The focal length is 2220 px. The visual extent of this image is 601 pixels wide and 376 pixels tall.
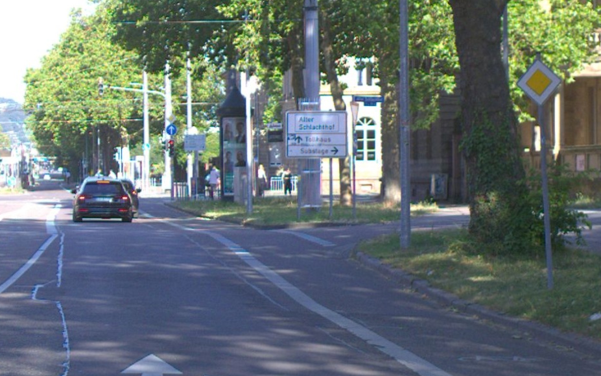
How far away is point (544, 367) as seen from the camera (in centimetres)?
1942

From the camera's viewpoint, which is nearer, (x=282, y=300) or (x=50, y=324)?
(x=50, y=324)

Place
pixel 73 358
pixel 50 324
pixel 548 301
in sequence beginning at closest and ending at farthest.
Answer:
pixel 73 358, pixel 50 324, pixel 548 301

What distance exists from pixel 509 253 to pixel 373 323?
940 centimetres

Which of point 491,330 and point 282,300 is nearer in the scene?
point 491,330

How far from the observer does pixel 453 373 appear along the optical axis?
18559 mm

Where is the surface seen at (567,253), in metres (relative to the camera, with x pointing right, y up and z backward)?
(4.04, -0.99, -33.88)

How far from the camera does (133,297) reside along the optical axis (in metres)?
28.7

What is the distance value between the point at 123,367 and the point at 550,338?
6802mm

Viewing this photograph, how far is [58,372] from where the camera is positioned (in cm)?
1757

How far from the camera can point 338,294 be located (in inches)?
1199

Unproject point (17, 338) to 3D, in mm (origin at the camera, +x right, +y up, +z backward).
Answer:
(-2719, -1430, -21223)

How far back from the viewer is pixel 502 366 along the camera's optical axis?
19326 millimetres

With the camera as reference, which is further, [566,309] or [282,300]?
[282,300]

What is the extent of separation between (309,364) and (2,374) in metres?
2.83

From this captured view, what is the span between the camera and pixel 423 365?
752 inches

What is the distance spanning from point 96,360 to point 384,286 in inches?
550

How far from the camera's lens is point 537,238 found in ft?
111

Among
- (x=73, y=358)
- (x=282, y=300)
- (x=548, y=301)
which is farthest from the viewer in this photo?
(x=282, y=300)

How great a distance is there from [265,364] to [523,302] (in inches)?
348

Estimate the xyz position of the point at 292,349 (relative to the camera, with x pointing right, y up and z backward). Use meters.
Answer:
(-0.08, -1.48, -20.47)

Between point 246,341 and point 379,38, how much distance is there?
185 ft

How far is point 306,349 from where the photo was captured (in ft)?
67.4
